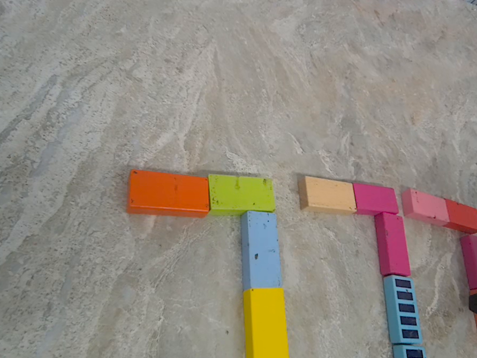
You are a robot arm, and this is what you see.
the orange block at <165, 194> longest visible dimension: 6.0 centimetres.
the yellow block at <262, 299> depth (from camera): 28.4 centimetres.
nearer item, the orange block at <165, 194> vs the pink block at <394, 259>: The orange block.
